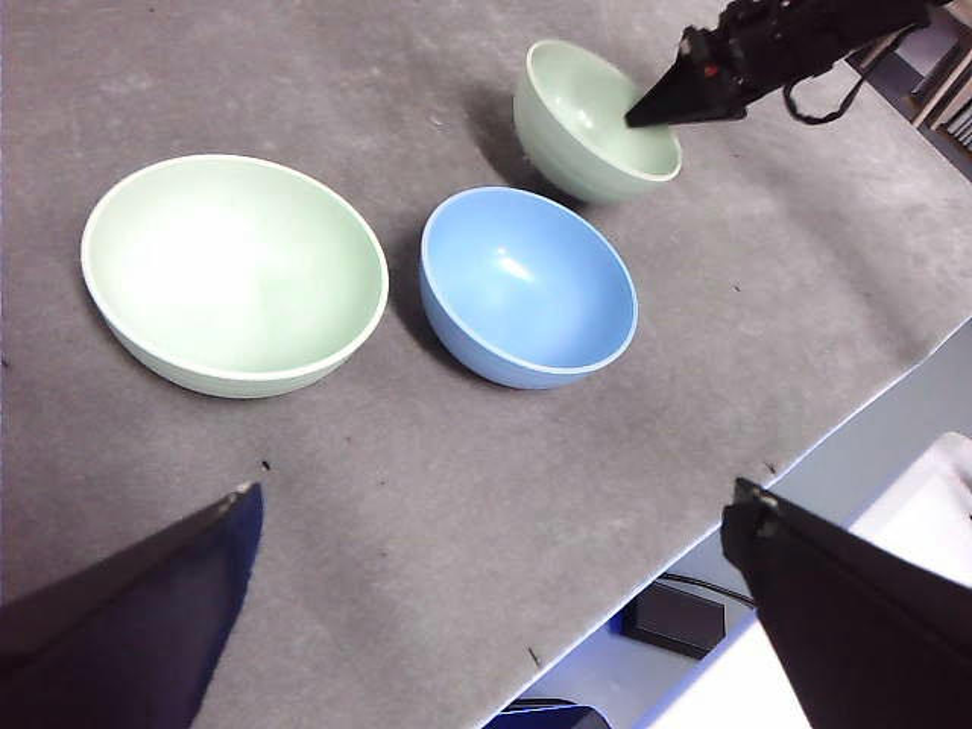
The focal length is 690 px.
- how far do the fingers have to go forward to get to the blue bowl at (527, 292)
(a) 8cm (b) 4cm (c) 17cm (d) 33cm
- (d) 33cm
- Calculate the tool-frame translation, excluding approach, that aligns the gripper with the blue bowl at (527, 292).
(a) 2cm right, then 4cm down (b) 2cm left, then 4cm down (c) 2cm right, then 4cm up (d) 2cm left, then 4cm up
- (a) 2cm right, then 4cm down
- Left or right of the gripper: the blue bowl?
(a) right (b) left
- (a) right
